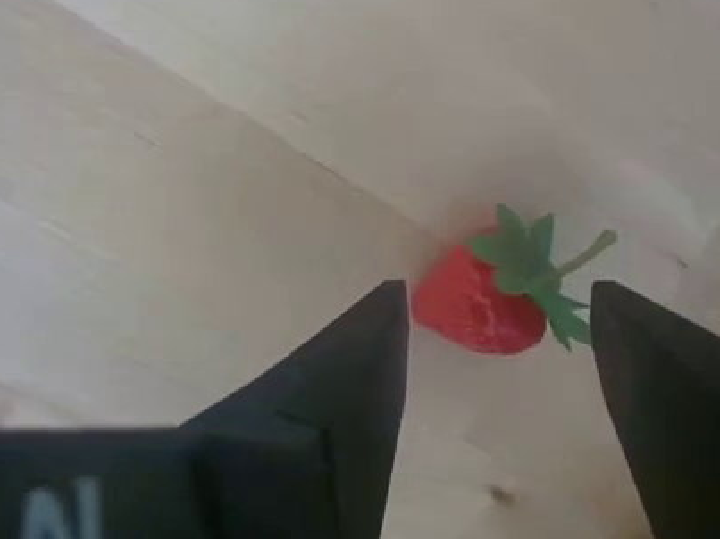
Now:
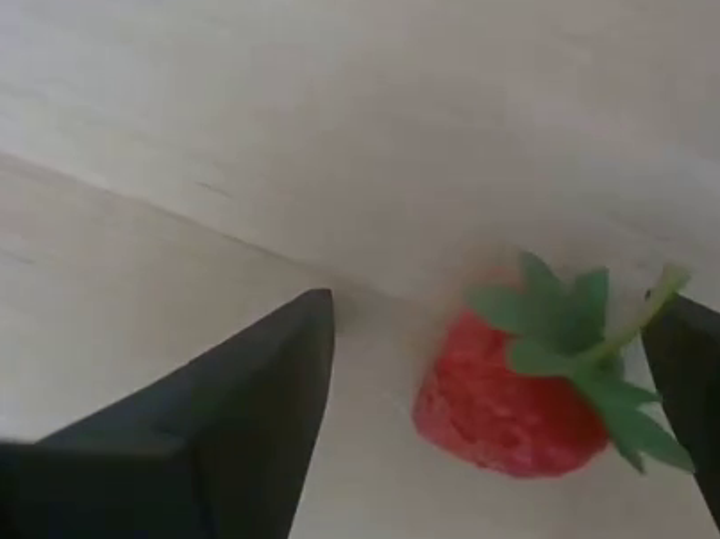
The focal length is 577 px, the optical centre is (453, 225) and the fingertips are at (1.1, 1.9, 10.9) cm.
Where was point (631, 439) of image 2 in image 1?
[564, 329]
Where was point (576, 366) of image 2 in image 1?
[533, 286]
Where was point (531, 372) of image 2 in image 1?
[507, 292]
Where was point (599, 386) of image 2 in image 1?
[546, 297]
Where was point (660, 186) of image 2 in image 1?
[606, 174]
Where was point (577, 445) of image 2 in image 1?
[530, 328]
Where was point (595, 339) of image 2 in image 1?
[546, 268]
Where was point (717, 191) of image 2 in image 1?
[645, 187]
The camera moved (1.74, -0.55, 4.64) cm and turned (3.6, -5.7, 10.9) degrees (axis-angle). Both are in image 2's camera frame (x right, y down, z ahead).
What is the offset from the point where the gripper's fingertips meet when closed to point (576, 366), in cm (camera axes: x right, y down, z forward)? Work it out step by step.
Same point in image 1: (533, 286)
Lens distortion: small
Without the rotation = (533, 286) rotated by (-3.6, 5.7, -10.9) degrees = (607, 302)
Parallax in y = 302 - 366 = -64 px
Pixels from centre = 302 - 225 = 77 px
Depth = (focal length * move down - pixels from centre * move ahead) / parallax = (577 * (-0.55) - 77 * 4.64) / (-64) = (-317.35 - 357.28) / (-64) = -674.63 / (-64) = 10.5 cm
Right of the camera = (x - centre x) * depth / focal length = (576 - 453) * 10.5 / 577 = 2.2 cm
Down from the camera = (y - centre y) * depth / focal length = (366 - 225) * 10.5 / 577 = 2.6 cm
Offset = (right, down, depth) - fingertips = (2.2, 2.6, 10.5) - (1.1, 1.9, 10.9) = (1.1, 0.7, -0.4) cm
Would the fingertips close on that exact spot? yes
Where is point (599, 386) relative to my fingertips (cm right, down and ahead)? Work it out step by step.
Same point in image 1: (546, 297)
Lens distortion: small
Without the rotation = (546, 297) rotated by (-3.6, 5.7, -10.9) degrees = (623, 311)
Parallax in y = 311 - 386 = -75 px
Pixels from centre = 311 - 225 = 86 px
Depth = (focal length * move down - pixels from centre * move ahead) / parallax = (577 * (-0.55) - 86 * 4.64) / (-75) = (-317.35 - 399.04) / (-75) = -716.39 / (-75) = 9.6 cm
Right of the camera = (x - centre x) * depth / focal length = (599 - 453) * 9.6 / 577 = 2.4 cm
Down from the camera = (y - centre y) * depth / focal length = (386 - 225) * 9.6 / 577 = 2.7 cm
Offset = (right, down, depth) - fingertips = (2.4, 2.7, 9.6) - (1.1, 1.9, 10.9) = (1.3, 0.8, -1.3) cm
Would the fingertips close on that exact spot? yes
